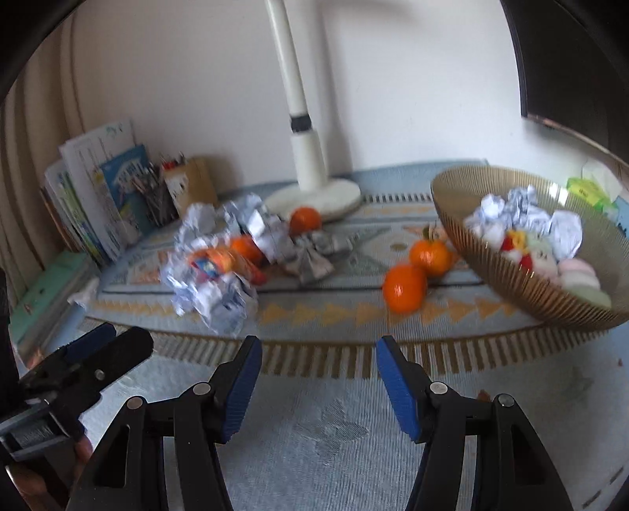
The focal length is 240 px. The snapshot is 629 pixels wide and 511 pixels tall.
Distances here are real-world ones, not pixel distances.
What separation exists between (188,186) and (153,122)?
23.3cm

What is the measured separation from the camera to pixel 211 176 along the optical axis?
0.465m

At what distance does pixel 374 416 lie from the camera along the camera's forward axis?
0.129 m

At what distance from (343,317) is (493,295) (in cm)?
14.1

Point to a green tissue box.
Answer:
[589, 191]

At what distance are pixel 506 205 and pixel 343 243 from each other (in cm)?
19.7

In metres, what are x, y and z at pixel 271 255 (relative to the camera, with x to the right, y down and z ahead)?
(-0.050, -0.024, 0.259)

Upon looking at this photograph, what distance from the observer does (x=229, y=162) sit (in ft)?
1.456

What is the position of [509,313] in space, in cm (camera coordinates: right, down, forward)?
(16.4, 3.0, 15.8)

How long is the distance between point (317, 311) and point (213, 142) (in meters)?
0.433

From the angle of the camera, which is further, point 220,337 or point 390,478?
point 220,337

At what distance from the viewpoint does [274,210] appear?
0.348 meters

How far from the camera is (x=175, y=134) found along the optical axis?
0.401 m

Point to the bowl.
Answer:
(530, 290)

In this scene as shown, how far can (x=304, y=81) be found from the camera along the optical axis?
321 mm

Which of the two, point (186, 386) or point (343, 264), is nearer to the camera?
point (186, 386)

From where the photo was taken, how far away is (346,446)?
0.382ft

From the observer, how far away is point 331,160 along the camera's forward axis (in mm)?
418

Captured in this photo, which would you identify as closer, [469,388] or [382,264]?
[469,388]
